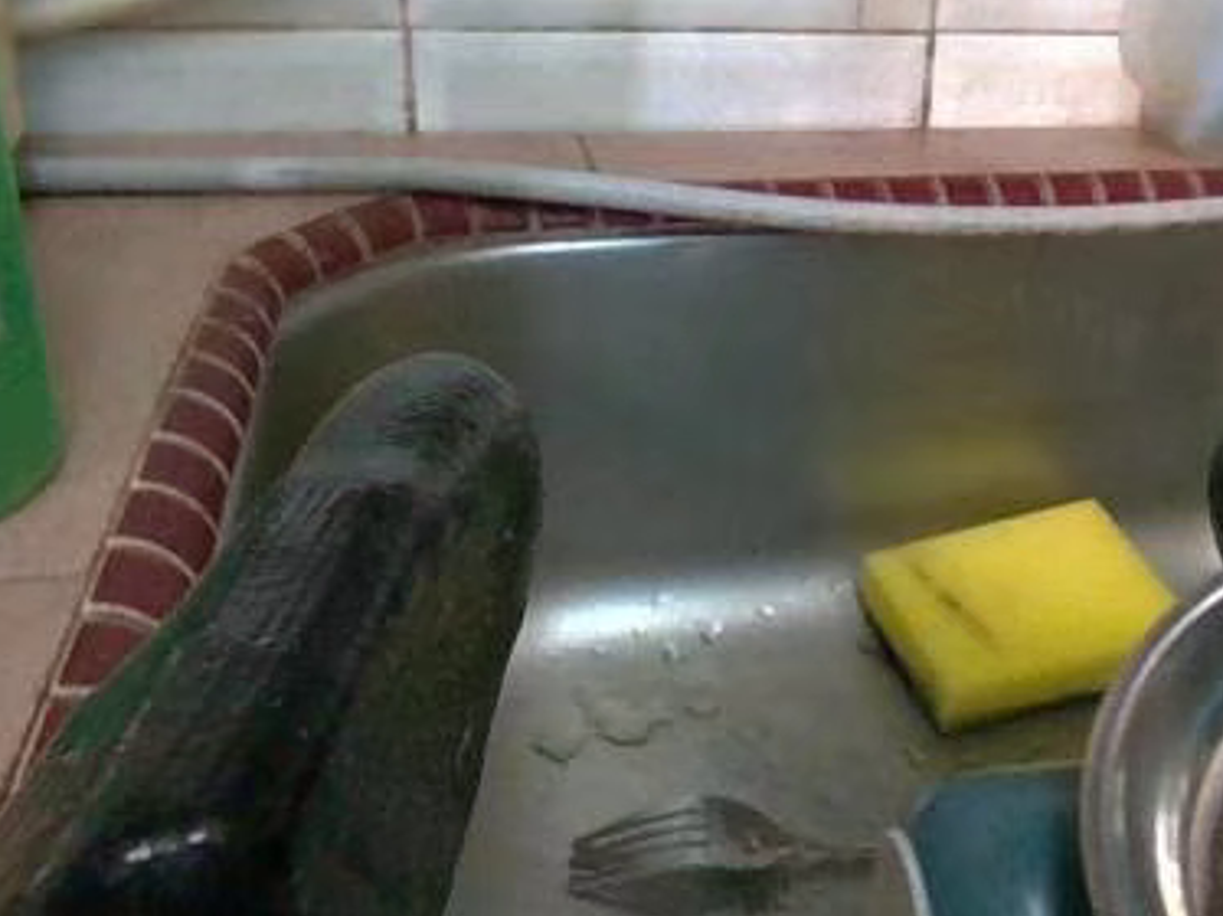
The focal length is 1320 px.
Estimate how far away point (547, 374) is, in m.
0.399
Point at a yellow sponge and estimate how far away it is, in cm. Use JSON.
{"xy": [1008, 616], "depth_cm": 42.6}
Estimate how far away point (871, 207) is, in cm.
41.0
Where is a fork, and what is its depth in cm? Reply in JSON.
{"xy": [707, 848], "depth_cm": 36.8}
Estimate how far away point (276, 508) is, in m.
0.076
